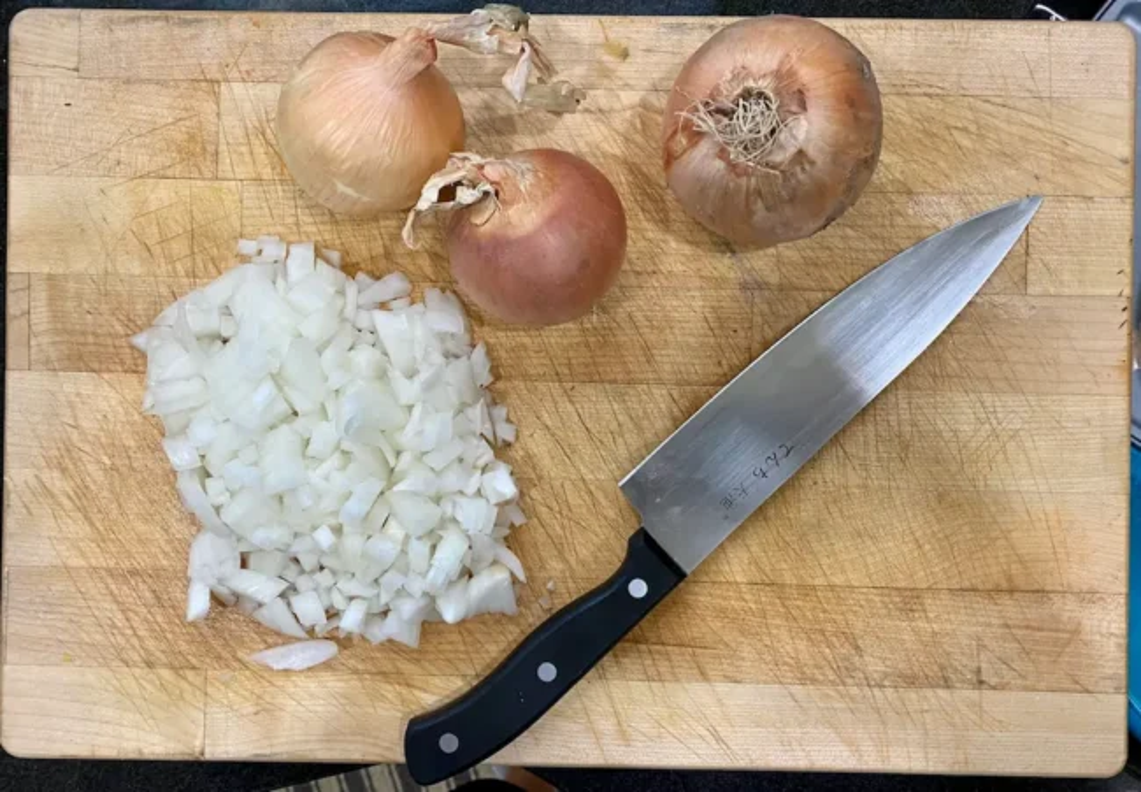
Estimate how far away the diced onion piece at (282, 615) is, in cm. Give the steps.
Edge pixels: (275, 598), (302, 638)
Real span ≈ 1.9 cm
Apparent span = √((302 − 275)² + (638 − 598)²) = 48 px
Focal length ≈ 1180 px
Depth = focal length × real span ÷ apparent span = 1180 × 1.9 ÷ 48 = 46.7 cm
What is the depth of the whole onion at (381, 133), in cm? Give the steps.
Edge pixels: (274, 125), (465, 124)
Real span ≈ 7.0 cm
Apparent span = √((465 − 274)² + (125 − 124)²) = 191 px
Depth = focal length × real span ÷ apparent span = 1180 × 7.0 ÷ 191 = 43.2 cm
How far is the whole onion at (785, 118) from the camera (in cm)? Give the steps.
Edge pixels: (770, 15), (770, 247)
Real span ≈ 8.1 cm
Apparent span = 247 − 15 = 232 px
Depth = focal length × real span ÷ apparent span = 1180 × 8.1 ÷ 232 = 41.2 cm
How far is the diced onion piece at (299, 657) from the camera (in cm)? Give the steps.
Edge pixels: (257, 663), (336, 643)
Real span ≈ 3.3 cm
Apparent span = √((336 − 257)² + (663 − 643)²) = 81 px
Depth = focal length × real span ÷ apparent span = 1180 × 3.3 ÷ 81 = 48.1 cm
